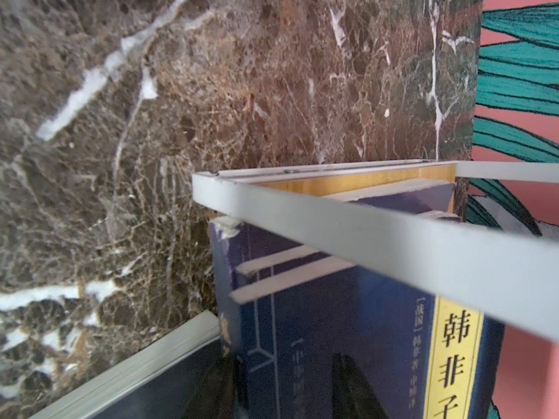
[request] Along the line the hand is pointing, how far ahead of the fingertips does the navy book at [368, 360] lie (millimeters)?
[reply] Approx. 14 mm
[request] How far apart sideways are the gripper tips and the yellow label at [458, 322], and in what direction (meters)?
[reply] Right: 0.082 m
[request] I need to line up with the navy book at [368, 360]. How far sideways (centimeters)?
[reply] Right: 3.5 cm
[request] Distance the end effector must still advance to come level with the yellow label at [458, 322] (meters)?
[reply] Approx. 0.035 m
